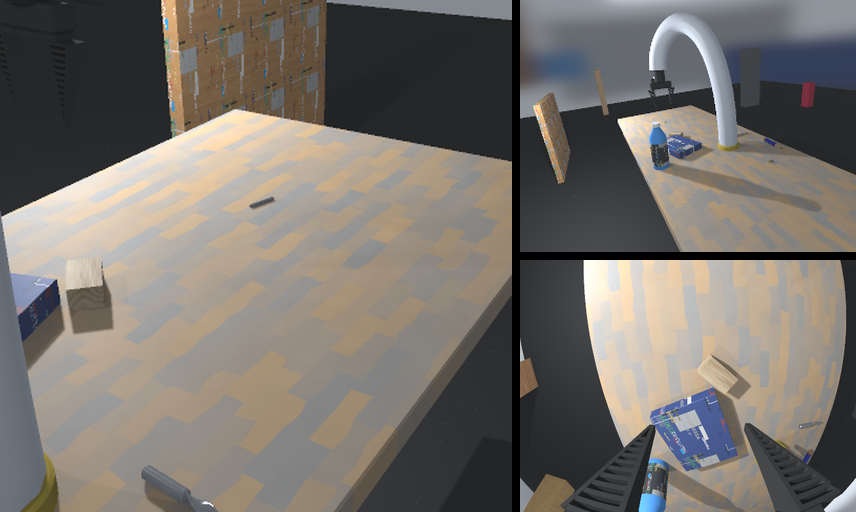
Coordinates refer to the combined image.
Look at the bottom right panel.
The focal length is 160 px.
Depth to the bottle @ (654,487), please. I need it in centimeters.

28.4cm

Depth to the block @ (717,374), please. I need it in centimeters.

25.5cm

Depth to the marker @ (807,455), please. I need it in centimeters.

37.3cm

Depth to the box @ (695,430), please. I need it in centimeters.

29.2cm

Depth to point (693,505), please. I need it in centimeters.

47.3cm

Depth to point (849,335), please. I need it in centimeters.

79.3cm

